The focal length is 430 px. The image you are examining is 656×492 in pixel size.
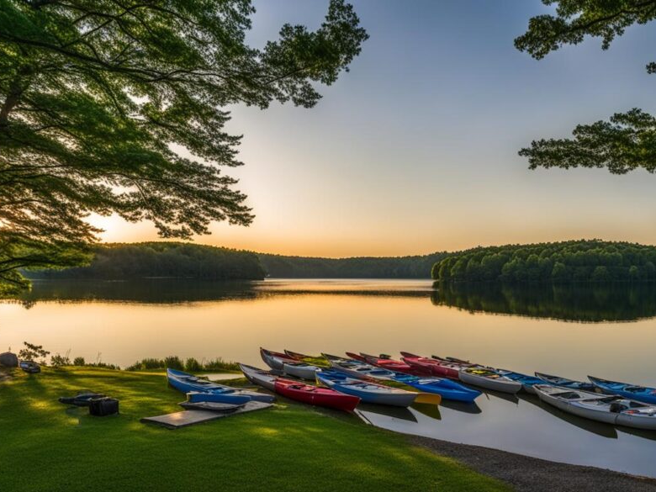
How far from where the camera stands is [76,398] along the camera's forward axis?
1006 cm

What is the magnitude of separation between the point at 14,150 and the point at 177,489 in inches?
538

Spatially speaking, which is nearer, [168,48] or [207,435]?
[207,435]

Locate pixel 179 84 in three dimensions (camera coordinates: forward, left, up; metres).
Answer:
(13.04, 4.53, 4.91)

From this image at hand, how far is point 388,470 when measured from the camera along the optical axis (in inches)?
290

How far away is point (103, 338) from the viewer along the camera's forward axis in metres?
33.2

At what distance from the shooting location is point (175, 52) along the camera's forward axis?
11.4m

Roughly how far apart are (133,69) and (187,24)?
187cm

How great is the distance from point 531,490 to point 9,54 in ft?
51.2

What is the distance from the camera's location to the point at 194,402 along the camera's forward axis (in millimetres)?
10883

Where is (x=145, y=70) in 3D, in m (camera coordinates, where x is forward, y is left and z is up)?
(11.98, 5.12, 4.93)

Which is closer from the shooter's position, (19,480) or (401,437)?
(19,480)

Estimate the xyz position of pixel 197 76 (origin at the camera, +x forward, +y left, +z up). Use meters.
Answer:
(12.41, 3.79, 4.91)

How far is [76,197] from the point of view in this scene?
13.2 m

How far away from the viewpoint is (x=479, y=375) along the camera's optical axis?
19.4m

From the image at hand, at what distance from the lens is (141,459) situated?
6837mm

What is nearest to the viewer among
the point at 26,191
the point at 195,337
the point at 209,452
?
the point at 209,452

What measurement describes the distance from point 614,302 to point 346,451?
6631 centimetres

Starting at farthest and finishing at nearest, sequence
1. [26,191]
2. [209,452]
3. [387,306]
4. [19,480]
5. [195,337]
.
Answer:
[387,306]
[195,337]
[26,191]
[209,452]
[19,480]

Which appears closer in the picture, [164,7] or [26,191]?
[164,7]

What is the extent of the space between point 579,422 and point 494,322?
96.2 ft

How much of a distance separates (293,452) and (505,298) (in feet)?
229

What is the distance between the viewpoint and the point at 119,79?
14.1 m
